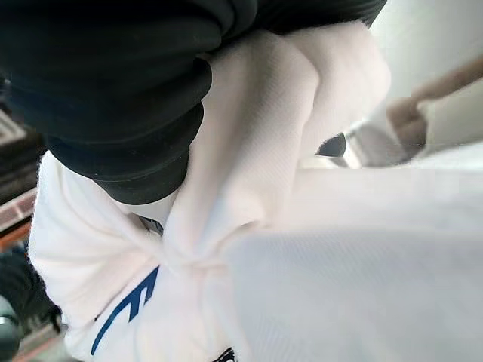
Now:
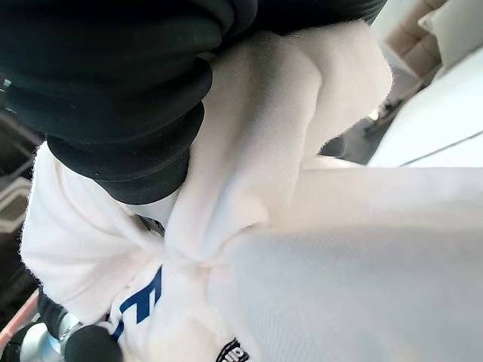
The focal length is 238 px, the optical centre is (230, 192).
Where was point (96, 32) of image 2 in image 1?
on the gripper
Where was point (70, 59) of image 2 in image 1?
on the gripper
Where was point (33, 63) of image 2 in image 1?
on the gripper
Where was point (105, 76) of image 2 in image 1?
on the gripper
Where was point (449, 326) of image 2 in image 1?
out of view
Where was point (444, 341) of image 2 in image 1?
out of view
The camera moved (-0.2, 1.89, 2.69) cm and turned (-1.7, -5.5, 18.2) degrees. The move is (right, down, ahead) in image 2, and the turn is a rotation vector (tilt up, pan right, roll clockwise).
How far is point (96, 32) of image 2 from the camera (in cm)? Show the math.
Same point in image 1: it moves with the camera, so can't triangulate
Estimated depth: about 3.6 cm
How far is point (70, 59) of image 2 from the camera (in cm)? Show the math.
Same point in image 1: it moves with the camera, so can't triangulate
Estimated depth: about 3.9 cm
